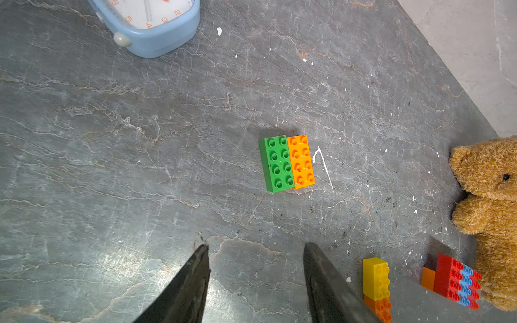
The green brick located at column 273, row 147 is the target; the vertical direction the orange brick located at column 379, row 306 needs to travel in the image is up.
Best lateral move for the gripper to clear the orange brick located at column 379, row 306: left.
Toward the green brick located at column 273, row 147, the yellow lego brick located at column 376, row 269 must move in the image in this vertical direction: up.
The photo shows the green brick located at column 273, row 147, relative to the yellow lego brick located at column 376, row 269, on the left.
